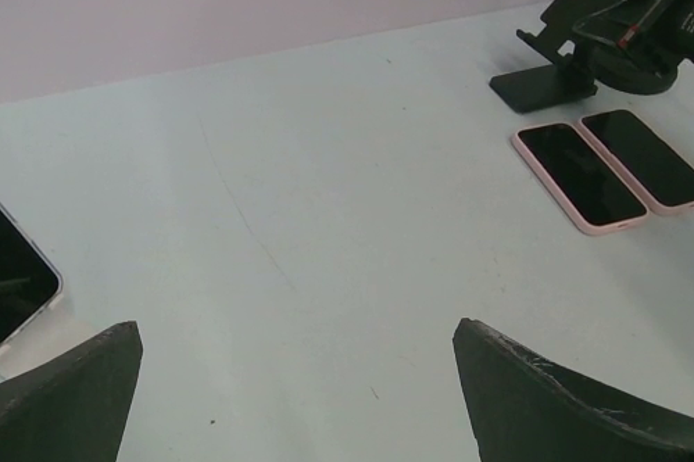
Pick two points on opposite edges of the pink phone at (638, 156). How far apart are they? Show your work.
Physical size ≈ 14.7 cm
Edges: (594, 115), (692, 207)
Apparent size = √((692 − 594)² + (207 − 115)²) = 134 px
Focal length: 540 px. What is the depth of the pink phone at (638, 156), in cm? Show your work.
Distance from the camera = focal length × physical size ÷ apparent size = 540 × 14.7 ÷ 134 = 59.2 cm
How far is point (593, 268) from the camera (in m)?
0.497
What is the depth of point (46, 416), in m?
0.095
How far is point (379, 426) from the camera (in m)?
0.401
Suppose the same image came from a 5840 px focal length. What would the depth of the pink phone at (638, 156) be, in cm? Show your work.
Distance from the camera = focal length × physical size ÷ apparent size = 5840 × 14.7 ÷ 134 = 640.7 cm
